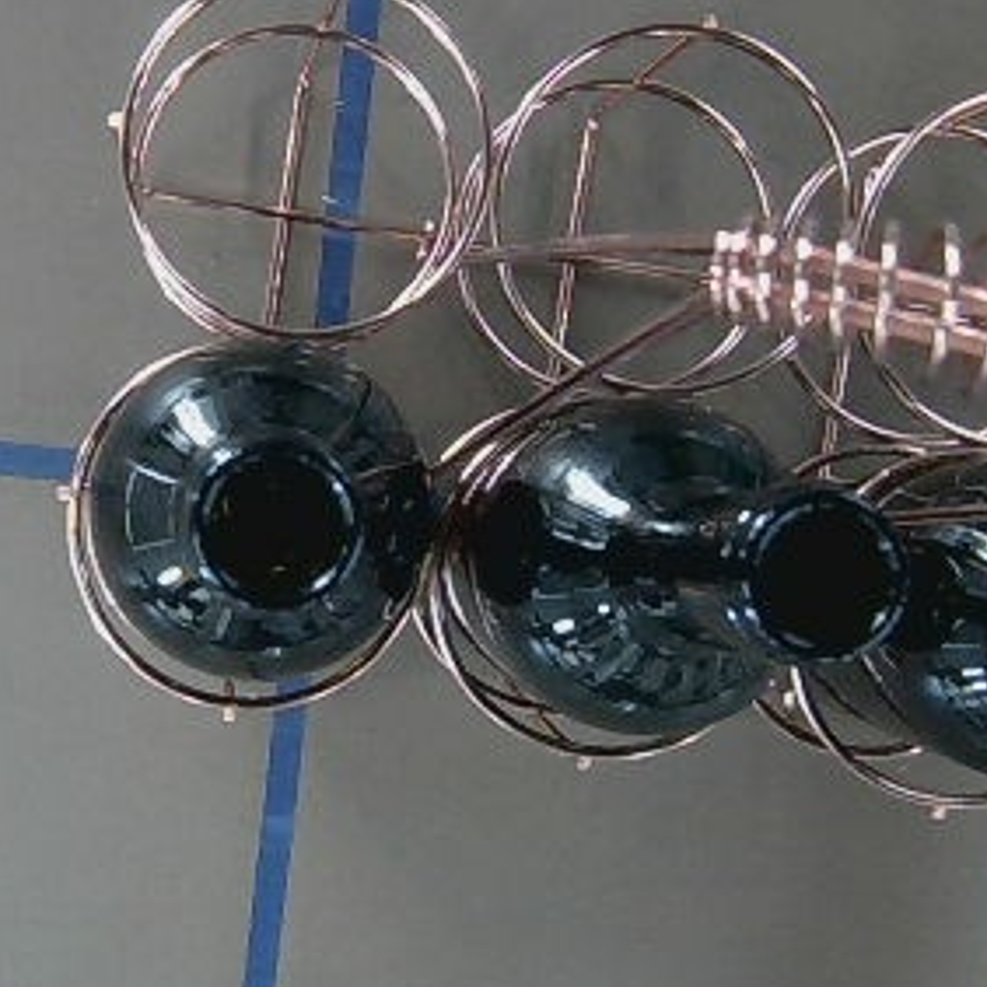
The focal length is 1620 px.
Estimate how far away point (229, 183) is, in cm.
48.8
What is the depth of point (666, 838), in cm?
50.7
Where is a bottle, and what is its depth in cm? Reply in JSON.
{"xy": [638, 558], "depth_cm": 29.9}
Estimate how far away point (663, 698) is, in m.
0.334
